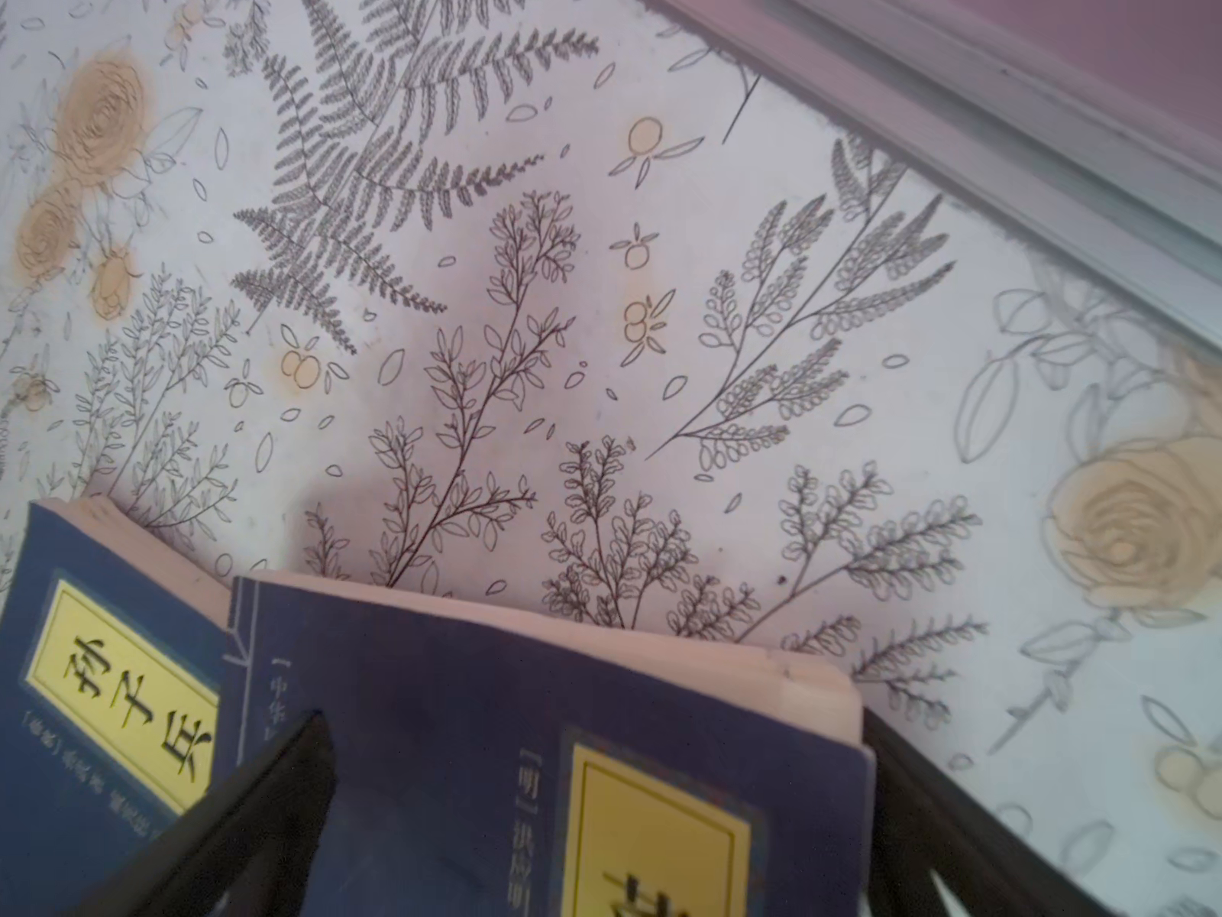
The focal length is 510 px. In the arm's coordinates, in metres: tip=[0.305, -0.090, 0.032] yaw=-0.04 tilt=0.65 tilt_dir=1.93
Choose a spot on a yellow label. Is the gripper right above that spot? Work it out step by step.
Yellow label: pixel (111, 682)
Spot straight below the gripper: (578, 741)
Offset right in the picture ≈ -0.132 m
Offset up in the picture ≈ -0.002 m
Picture right, in the arm's axes = (cos(yaw), sin(yaw)) = (cos(-0.04), sin(-0.04)) = (0.999, -0.040)
Picture up, in the arm's axes = (-sin(yaw), cos(yaw)) = (0.040, 0.999)
Move = offset right * picture right + offset up * picture up = -0.132 * (0.999, -0.040) + (-0.002) * (0.040, 0.999) = (-0.132, 0.003) m
Goal = tip + move = (0.305, -0.090) + (-0.132, 0.003) = (0.173, -0.087) m
Length of the move = sqrt((-0.132)^2 + 0.003^2) = 0.132 m
Lined up (within 0.02 m)? 0.132 >= 0.02, so no
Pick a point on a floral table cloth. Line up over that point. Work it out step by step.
Floral table cloth: pixel (447, 297)
Spot straight below the gripper: (578, 741)
Offset right in the picture ≈ -0.041 m
Offset up in the picture ≈ 0.090 m
Picture right, in the arm's axes = (cos(yaw), sin(yaw)) = (cos(-0.04), sin(-0.04)) = (0.999, -0.040)
Picture up, in the arm's axes = (-sin(yaw), cos(yaw)) = (0.040, 0.999)
Move = offset right * picture right + offset up * picture up = -0.041 * (0.999, -0.040) + 0.090 * (0.040, 0.999) = (-0.037, 0.092) m
Goal = tip + move = (0.305, -0.090) + (-0.037, 0.092) = (0.268, 0.002) m
Length of the move = sqrt((-0.037)^2 + 0.092^2) = 0.099 m
Lined up before moving (within 0.02 m)? 0.099 >= 0.02, so no
